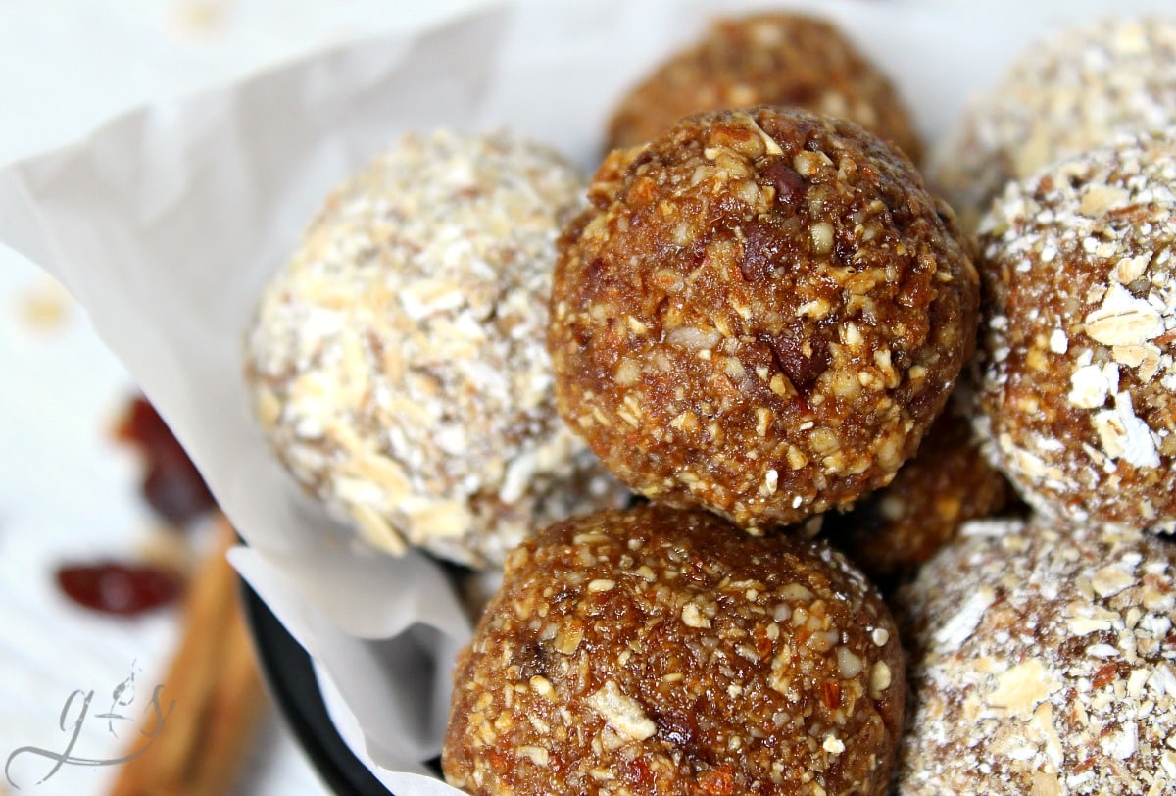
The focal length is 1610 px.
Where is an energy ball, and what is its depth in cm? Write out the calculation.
Location: (759, 316)
Edge pixels: (559, 400), (957, 230)
Size in pixels = sqrt((957 - 559)^2 + (400 - 230)^2) = 433 px
Physical size ≈ 3.1 cm
Depth = focal length * physical size / size in pixels = 1610 * 3.1 / 433 = 11.5 cm
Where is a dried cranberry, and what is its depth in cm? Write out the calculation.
Location: (165, 466)
Edge pixels: (130, 402), (194, 519)
Size in pixels = sqrt((194 - 130)^2 + (519 - 402)^2) = 133 px
Physical size ≈ 1.5 cm
Depth = focal length * physical size / size in pixels = 1610 * 1.5 / 133 = 18.2 cm
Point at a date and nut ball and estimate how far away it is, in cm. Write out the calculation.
Location: (429, 351)
Edge pixels: (425, 548), (429, 135)
Size in pixels = sqrt((429 - 425)^2 + (548 - 135)^2) = 413 px
Physical size ≈ 3.4 cm
Depth = focal length * physical size / size in pixels = 1610 * 3.4 / 413 = 13.3 cm
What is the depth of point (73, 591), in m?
0.17
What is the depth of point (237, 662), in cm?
16.3
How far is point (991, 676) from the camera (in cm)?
11.9
